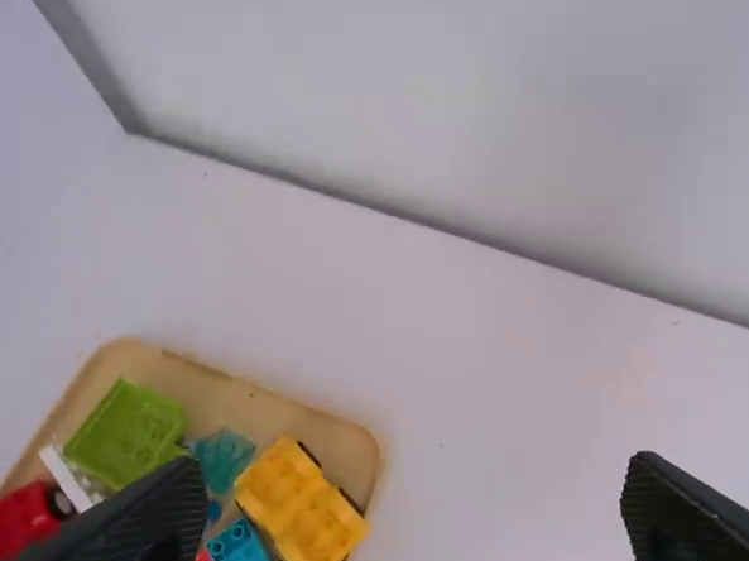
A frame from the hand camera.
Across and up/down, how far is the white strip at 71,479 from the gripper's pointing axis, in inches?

To center the white strip at 71,479 on the tool axis, the gripper moves 9.7in to the left and 7.7in down.

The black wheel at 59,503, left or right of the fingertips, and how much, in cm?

Just about 26.0cm to the left.

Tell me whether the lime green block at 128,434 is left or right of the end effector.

Confirmed: left.

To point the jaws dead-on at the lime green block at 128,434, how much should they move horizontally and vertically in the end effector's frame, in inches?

Aligning the claw with the lime green block at 128,434 in the tool frame takes 8.3in to the left and 6.8in down.

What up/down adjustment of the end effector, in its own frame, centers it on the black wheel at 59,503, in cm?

The up/down move of the end effector in its own frame that lines it up with the black wheel at 59,503 is 21.7cm down.

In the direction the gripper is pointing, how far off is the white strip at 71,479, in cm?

18.8cm more.

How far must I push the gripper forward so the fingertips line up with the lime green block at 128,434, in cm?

Looks like 21.0cm.

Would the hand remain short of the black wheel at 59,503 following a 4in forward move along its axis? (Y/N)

Y

